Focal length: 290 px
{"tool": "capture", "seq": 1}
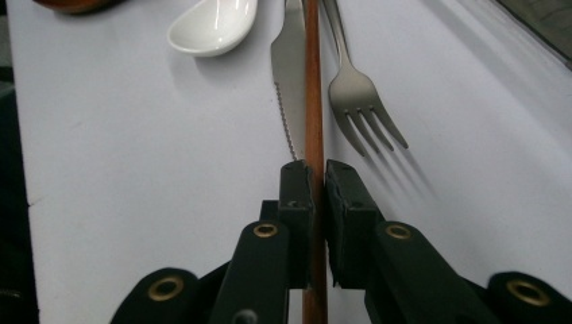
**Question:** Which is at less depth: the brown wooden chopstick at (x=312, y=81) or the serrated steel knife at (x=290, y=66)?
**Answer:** The brown wooden chopstick

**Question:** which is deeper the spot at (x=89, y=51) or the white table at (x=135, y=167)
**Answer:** The spot at (x=89, y=51)

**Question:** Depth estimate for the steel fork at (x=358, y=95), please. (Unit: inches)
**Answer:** 5.6 inches

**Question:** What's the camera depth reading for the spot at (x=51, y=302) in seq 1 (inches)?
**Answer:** 4.9 inches

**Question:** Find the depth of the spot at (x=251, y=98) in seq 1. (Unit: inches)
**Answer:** 6.0 inches

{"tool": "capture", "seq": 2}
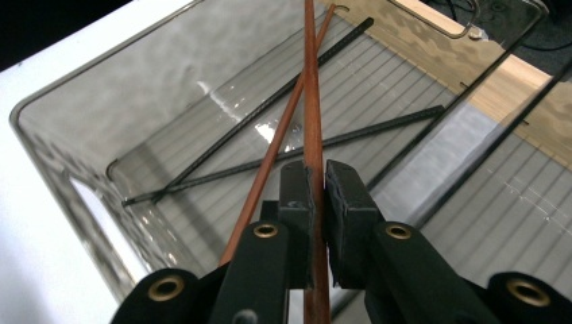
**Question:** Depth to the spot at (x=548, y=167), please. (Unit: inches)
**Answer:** 7.9 inches

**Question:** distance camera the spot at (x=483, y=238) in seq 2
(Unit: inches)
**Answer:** 7.2 inches

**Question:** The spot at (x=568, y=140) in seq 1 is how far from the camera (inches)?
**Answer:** 4.9 inches

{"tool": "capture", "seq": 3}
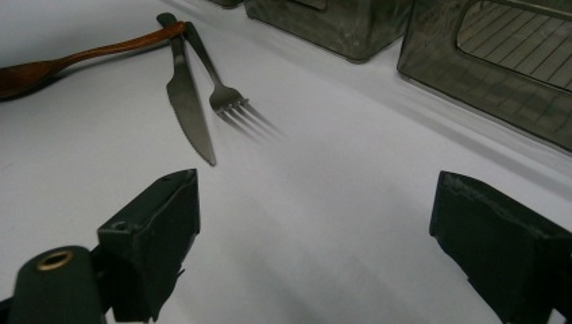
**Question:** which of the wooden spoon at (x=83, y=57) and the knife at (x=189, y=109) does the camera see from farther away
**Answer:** The wooden spoon

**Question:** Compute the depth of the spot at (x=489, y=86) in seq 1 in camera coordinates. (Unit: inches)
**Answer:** 5.5 inches

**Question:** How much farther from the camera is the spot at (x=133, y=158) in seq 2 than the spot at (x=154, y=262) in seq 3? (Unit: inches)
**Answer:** 6.1 inches

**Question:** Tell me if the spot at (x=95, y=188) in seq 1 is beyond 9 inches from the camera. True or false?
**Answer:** False

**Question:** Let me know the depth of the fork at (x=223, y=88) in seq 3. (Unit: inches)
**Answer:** 8.7 inches

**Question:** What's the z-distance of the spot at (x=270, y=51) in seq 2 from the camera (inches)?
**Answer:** 10.2 inches

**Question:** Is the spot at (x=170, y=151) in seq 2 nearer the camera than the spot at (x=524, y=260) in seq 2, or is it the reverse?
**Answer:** The spot at (x=524, y=260) in seq 2

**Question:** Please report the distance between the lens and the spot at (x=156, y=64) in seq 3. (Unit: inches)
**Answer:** 10.2 inches

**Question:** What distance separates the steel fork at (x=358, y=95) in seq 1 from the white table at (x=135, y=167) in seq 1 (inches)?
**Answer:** 4.6 inches

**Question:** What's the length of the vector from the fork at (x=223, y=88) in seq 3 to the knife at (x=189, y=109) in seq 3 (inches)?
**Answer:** 1.2 inches

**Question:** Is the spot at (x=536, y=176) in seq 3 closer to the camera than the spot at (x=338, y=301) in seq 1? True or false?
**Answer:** False

